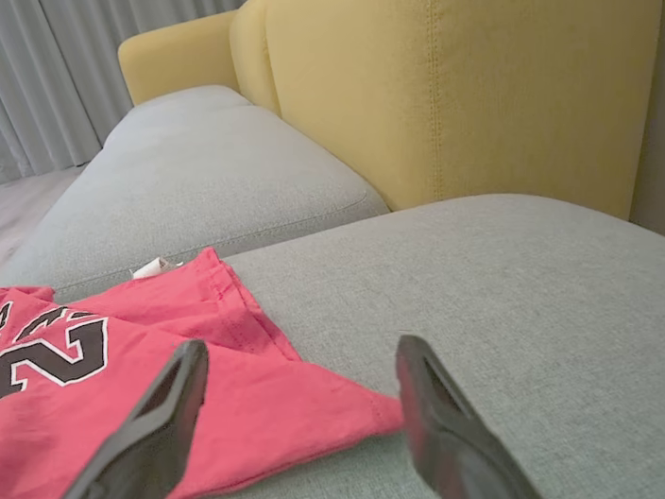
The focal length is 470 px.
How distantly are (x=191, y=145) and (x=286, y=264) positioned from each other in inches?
27.04

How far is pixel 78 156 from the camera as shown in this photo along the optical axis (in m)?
3.311

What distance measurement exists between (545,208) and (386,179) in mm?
279

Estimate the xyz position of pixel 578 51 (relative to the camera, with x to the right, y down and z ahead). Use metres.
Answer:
(0.266, -0.213, 0.555)

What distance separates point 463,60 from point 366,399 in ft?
1.474

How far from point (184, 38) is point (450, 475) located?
2.790 meters

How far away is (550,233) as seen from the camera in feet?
1.220

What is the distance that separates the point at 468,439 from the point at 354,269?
27.4cm

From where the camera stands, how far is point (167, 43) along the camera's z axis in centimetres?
250.5

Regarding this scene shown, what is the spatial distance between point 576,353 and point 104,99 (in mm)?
3648

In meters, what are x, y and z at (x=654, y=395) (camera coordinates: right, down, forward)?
(0.141, 0.064, 0.205)

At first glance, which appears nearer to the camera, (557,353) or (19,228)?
(557,353)

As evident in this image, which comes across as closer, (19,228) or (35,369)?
(35,369)

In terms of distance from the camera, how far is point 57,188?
2716 millimetres

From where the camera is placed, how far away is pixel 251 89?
1.966 m

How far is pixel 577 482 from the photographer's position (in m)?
0.171

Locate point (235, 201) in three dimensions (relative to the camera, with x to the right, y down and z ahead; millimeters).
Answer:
(-130, -63, 630)

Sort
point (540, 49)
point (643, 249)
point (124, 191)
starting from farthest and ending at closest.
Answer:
point (124, 191)
point (540, 49)
point (643, 249)

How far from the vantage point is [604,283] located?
29.3 cm

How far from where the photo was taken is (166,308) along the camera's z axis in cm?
31.7

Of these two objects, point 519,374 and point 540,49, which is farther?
point 540,49

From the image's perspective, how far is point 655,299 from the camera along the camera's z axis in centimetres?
27.2

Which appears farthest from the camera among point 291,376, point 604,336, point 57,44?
point 57,44
